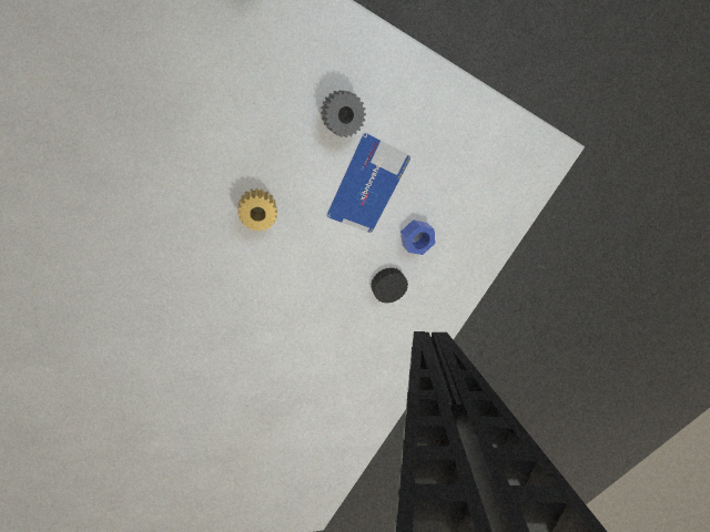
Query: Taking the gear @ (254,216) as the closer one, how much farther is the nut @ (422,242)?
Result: About 7.0 centimeters.
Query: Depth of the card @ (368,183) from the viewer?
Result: About 30.1 centimeters.
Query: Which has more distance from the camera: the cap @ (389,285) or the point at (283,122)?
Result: The cap @ (389,285).
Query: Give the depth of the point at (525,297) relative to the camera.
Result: About 142.5 centimeters.
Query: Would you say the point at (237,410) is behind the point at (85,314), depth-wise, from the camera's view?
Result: Yes.
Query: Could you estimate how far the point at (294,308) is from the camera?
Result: About 35.6 centimeters.
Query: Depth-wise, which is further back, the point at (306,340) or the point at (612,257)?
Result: The point at (612,257).
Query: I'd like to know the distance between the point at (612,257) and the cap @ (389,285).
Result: About 159.4 centimeters.
